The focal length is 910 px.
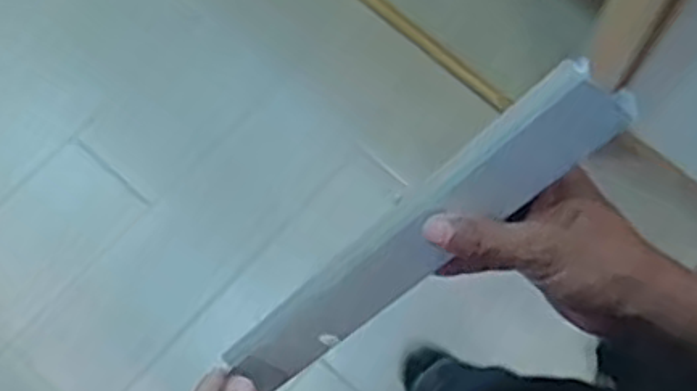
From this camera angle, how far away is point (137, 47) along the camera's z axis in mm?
1617

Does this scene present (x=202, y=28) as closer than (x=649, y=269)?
No

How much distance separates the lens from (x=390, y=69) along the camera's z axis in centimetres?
164.1

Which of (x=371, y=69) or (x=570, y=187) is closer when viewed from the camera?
(x=570, y=187)

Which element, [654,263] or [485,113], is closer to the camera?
[654,263]

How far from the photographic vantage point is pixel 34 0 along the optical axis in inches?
61.66

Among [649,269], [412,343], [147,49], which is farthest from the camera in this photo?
[147,49]

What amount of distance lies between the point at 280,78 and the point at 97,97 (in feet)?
1.07

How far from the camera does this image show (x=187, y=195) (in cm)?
164.5

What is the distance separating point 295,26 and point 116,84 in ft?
1.10

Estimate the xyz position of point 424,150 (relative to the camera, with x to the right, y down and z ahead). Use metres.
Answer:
(0.135, -0.080, 1.624)

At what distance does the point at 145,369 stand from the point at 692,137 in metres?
0.96

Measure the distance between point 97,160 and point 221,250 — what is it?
27.3 centimetres

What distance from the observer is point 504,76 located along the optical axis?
76.79 inches

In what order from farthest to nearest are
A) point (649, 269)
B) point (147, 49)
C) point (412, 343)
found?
point (147, 49)
point (412, 343)
point (649, 269)

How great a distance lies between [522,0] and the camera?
183.9 centimetres

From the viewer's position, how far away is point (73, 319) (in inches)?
61.72

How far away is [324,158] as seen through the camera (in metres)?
1.64

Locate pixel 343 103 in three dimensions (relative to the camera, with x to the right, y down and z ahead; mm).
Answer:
(-9, -165, 1639)

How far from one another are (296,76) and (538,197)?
1170 millimetres

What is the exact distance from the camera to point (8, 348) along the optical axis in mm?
1523

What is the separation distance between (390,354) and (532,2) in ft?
2.65

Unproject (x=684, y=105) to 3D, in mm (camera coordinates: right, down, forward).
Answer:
(448, -120, 1214)
